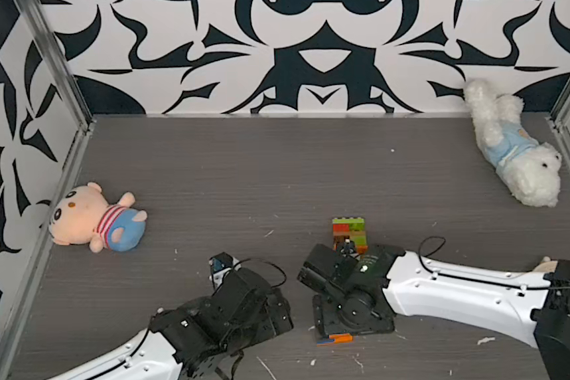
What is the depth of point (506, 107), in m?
1.176
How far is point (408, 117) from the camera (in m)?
1.256
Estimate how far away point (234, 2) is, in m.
1.041
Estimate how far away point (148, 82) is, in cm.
119.6
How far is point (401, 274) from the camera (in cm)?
59.4
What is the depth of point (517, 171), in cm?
101.7
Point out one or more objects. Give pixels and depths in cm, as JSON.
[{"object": "pink plush pig toy", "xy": [80, 214], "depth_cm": 94.9}, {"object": "white plush dog blue shirt", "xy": [529, 166], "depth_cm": 102.0}]
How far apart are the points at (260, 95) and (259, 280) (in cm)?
63.2
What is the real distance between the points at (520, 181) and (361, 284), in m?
0.539
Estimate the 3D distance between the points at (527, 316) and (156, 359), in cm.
38.9
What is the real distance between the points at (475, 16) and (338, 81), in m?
0.330
